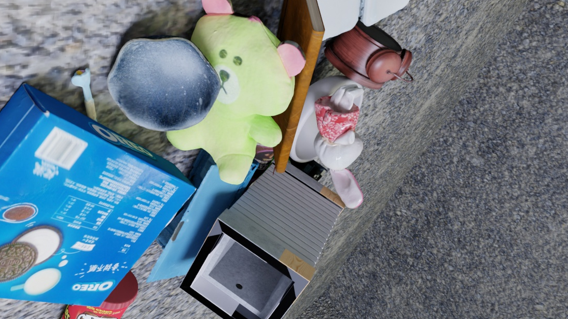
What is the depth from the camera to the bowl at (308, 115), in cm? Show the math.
Edges: (354, 81), (290, 157)
Actual size across the line of sight ≈ 17.7 cm
Apparent size = √((354 - 290)² + (157 - 81)²) = 99 px
Focal length ≈ 480 px
Distance = focal length × actual size / apparent size = 480 × 17.7 / 99 = 85.8 cm
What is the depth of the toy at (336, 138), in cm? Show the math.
Edges: (348, 84), (347, 207)
Actual size across the line of sight ≈ 20.1 cm
Apparent size = √((348 - 347)² + (207 - 84)²) = 123 px
Distance = focal length × actual size / apparent size = 480 × 20.1 / 123 = 78.4 cm
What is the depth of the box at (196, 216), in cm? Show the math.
Edges: (215, 163), (147, 282)
Actual size across the line of sight ≈ 20.7 cm
Apparent size = √((215 - 147)² + (282 - 163)²) = 137 px
Distance = focal length × actual size / apparent size = 480 × 20.7 / 137 = 72.5 cm
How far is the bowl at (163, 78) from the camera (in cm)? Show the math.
Edges: (107, 83), (220, 83)
Actual size across the line of sight ≈ 11.7 cm
Apparent size = 220 - 107 = 113 px
Distance = focal length × actual size / apparent size = 480 × 11.7 / 113 = 49.7 cm
